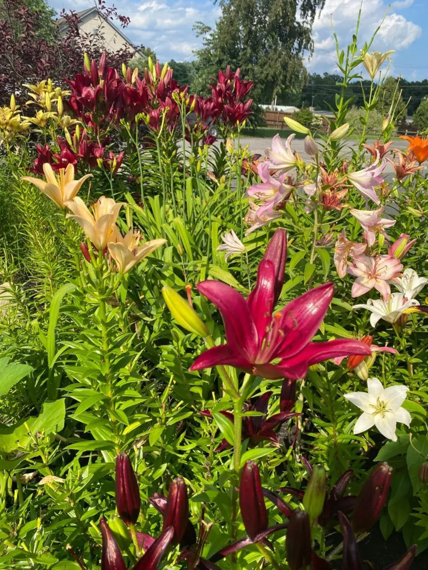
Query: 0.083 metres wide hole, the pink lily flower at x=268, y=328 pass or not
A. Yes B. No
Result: B. No
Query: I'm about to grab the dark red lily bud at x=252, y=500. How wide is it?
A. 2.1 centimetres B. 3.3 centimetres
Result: A. 2.1 centimetres
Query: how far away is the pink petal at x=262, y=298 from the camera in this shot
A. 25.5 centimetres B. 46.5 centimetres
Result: B. 46.5 centimetres
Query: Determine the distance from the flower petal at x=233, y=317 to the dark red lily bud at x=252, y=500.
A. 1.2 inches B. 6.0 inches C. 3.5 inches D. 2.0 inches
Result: B. 6.0 inches
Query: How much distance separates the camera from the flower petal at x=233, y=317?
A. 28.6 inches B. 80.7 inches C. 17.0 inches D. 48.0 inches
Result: C. 17.0 inches
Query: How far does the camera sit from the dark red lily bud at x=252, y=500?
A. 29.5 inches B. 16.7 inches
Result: B. 16.7 inches
